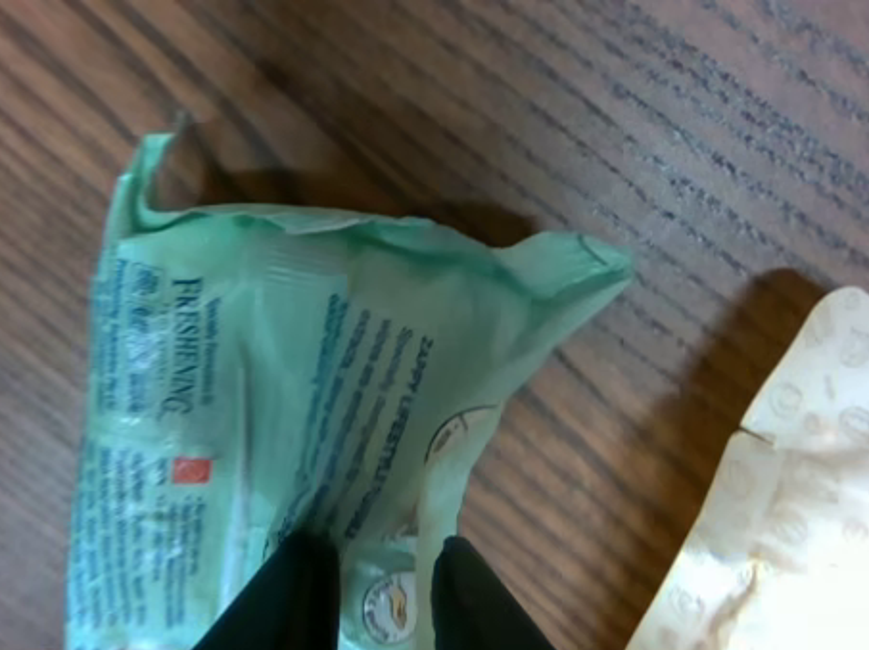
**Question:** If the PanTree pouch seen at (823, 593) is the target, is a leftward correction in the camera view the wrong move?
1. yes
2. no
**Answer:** 1

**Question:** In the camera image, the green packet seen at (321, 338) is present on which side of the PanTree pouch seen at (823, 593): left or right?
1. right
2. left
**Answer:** 2

